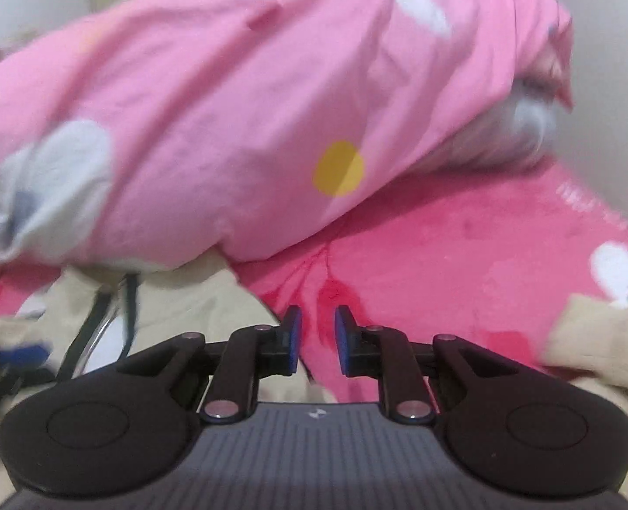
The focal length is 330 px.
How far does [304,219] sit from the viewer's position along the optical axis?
0.301 metres

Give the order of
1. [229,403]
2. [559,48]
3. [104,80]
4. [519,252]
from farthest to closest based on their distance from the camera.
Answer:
[559,48] → [519,252] → [104,80] → [229,403]

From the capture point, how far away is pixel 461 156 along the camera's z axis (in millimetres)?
375

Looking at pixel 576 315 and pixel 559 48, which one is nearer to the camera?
pixel 576 315

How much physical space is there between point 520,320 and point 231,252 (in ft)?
0.833

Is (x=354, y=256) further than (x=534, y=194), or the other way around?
(x=534, y=194)

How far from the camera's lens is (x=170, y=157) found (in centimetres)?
22.9

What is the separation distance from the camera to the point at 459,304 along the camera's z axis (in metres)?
0.244

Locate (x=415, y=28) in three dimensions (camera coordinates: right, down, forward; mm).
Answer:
(106, -235, 270)

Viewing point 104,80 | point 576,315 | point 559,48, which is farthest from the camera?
point 559,48

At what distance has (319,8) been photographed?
0.257 metres

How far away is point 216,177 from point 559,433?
0.820 feet

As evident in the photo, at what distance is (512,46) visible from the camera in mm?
294

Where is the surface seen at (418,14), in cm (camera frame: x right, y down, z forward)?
(11.3, -25.9, 27.1)

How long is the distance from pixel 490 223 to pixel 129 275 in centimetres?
36.2

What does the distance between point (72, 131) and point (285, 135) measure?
192mm

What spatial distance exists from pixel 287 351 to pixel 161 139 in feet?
0.691

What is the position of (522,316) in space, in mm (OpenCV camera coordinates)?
(169, 52, 224)

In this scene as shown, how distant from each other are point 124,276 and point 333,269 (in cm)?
19.1

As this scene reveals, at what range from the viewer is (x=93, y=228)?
0.242 meters

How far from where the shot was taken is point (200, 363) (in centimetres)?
8.4

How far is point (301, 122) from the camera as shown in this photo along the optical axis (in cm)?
24.8

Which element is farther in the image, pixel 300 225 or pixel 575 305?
pixel 300 225
